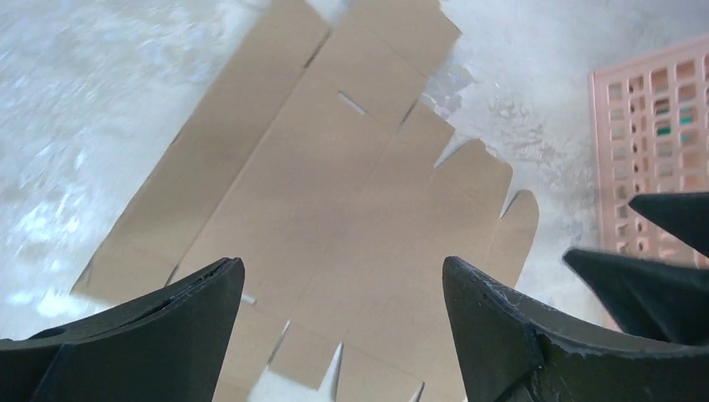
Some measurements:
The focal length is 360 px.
From the camera's viewpoint, is pixel (x=224, y=54) closer in than pixel (x=527, y=274)?
yes
Pixel (x=145, y=145) and pixel (x=376, y=289): which of them is farther from the lens?
pixel (x=376, y=289)
What's the distance from my viewpoint to pixel (x=256, y=85), in millimetres? Number only.
272
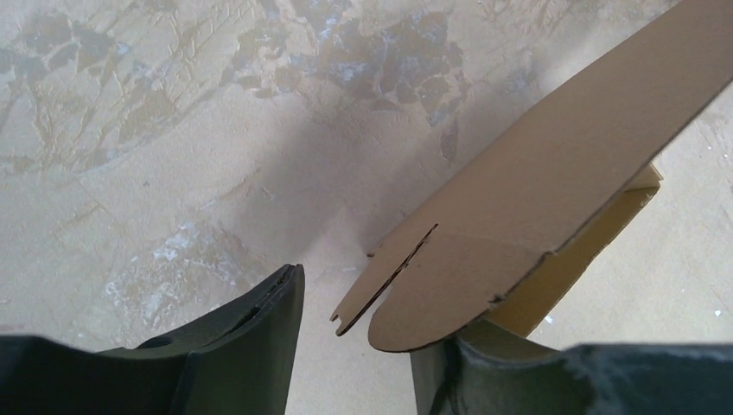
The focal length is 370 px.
From the camera's viewpoint, is pixel (x=118, y=234) closer in than pixel (x=302, y=40)?
yes
Pixel (x=299, y=278) and pixel (x=417, y=185): which of them is farther from the lens?
pixel (x=417, y=185)
What's the distance from my viewpoint to pixel (x=306, y=319), in millimetres? Number only.
240
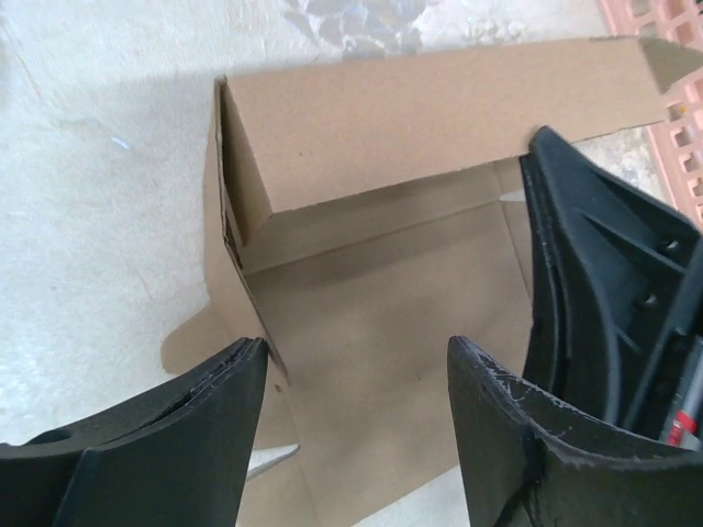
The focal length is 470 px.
From the camera's viewpoint, is pixel (x=219, y=362) closer in than pixel (x=192, y=343)?
yes
Pixel (x=419, y=457) and pixel (x=294, y=146): which of them is farther from the lens?
pixel (x=419, y=457)
What's the distance from my viewpoint to pixel (x=550, y=266), in millimetres? Number only.
187
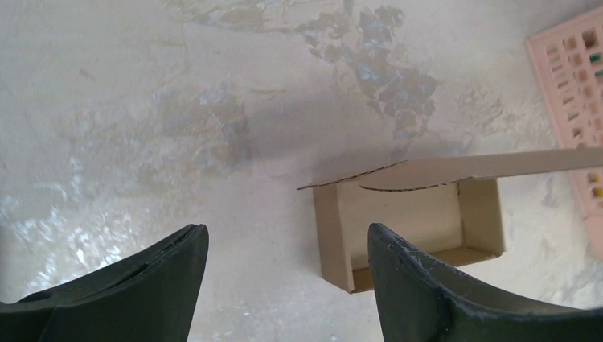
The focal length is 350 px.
From the camera's viewpoint, is pixel (x=359, y=252) closer in than pixel (x=119, y=118)?
no
Pixel (x=126, y=276) and pixel (x=403, y=144): which of them is farther from the lens?
pixel (x=403, y=144)
What's the distance from my viewpoint to pixel (x=399, y=331), in millimetres? Number only.
101
